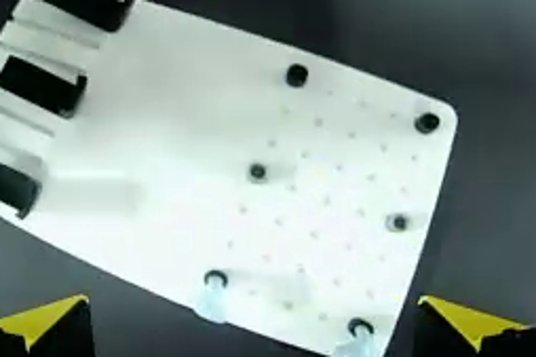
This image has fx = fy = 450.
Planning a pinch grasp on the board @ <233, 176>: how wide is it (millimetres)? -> 157 mm
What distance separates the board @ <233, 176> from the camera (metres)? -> 0.241 m
